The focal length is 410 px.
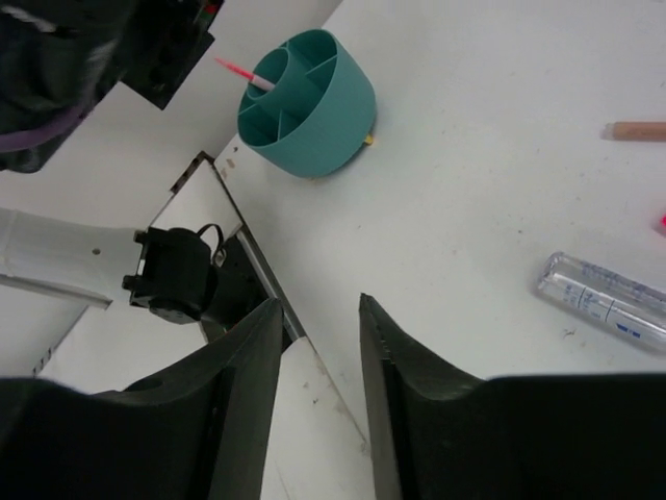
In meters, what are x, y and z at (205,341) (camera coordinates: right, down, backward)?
(-0.168, 0.114, -0.531)

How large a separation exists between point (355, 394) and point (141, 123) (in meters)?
0.52

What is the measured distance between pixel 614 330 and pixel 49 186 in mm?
733

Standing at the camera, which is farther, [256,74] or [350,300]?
[256,74]

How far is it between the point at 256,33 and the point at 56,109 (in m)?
0.52

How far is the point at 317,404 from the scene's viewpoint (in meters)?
0.39

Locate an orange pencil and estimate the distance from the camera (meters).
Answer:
(637, 131), 0.296 meters

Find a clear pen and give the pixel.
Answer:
[609,302]

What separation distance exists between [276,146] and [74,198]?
42.9 cm

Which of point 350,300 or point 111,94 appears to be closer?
point 350,300

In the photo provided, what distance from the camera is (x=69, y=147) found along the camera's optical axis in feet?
1.97

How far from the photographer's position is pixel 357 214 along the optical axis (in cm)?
44.4

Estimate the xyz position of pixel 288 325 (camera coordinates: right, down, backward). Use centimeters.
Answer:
(-5.1, 8.0, -45.2)

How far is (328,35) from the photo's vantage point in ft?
1.39

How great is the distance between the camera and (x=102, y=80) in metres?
0.18

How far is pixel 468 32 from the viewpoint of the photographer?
43.5 cm

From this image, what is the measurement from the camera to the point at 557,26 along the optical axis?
0.37m

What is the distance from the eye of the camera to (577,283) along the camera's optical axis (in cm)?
27.2

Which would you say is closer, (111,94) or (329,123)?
(329,123)
